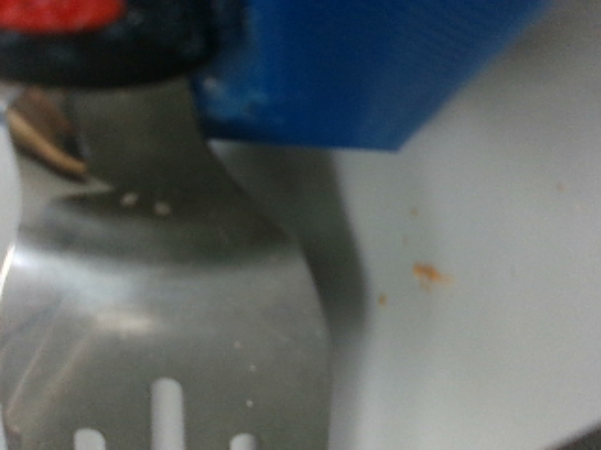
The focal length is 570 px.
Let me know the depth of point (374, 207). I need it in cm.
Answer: About 8.3 centimetres
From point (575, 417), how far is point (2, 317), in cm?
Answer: About 8.9 centimetres
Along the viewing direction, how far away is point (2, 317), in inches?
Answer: About 2.9 inches
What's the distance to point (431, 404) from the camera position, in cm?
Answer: About 9.5 centimetres
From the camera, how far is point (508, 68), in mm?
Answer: About 77 millimetres
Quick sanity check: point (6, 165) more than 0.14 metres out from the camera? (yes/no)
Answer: No
